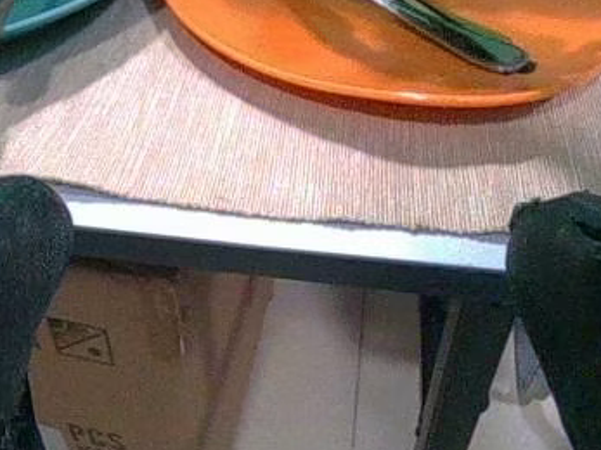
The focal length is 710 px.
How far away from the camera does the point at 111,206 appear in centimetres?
23.4

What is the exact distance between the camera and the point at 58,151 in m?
0.249

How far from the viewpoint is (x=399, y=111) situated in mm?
271

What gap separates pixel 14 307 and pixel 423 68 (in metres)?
0.231

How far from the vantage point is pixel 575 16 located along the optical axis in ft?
1.032

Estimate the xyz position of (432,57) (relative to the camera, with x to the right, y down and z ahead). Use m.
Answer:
(0.053, -0.067, 0.290)

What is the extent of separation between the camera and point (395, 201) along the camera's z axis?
9.56 inches

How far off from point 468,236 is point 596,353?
0.155 metres

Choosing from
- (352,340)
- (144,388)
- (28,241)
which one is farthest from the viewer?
(352,340)

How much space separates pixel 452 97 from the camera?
25.7 cm

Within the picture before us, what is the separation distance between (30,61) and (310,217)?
0.140m

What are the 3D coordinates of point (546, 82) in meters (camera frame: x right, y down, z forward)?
(0.091, -0.053, 0.271)

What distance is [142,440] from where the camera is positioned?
655 mm

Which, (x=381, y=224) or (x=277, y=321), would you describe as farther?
(x=277, y=321)

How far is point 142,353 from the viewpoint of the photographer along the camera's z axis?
0.537 m

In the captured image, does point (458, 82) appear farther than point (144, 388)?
No

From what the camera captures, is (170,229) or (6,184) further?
(170,229)

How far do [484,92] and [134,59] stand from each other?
139 millimetres

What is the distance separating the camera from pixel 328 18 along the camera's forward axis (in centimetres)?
31.2

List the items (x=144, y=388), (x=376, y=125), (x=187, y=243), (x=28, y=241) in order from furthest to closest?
(x=144, y=388), (x=376, y=125), (x=187, y=243), (x=28, y=241)

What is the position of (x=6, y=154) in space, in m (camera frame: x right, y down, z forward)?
(-0.106, -0.025, 0.246)

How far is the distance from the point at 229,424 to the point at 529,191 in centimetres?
64.8

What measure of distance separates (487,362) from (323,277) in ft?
0.444
